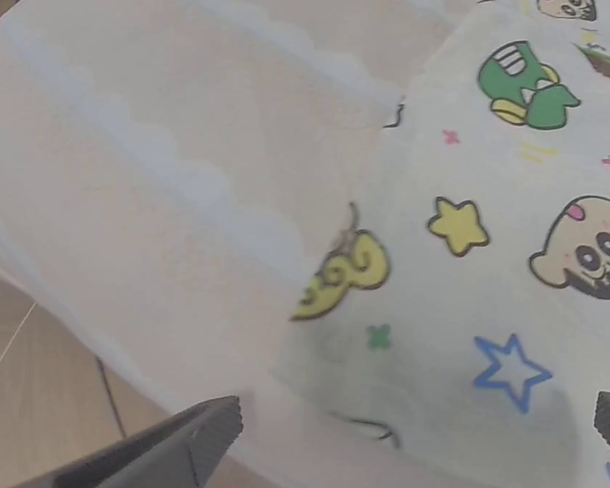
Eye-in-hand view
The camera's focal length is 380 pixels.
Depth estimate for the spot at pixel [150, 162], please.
~138 millimeters
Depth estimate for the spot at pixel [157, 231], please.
~129 millimeters
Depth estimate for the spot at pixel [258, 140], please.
~140 millimeters
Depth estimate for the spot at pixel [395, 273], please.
~117 millimeters
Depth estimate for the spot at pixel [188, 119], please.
~144 millimeters
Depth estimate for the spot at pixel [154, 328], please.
~119 millimeters
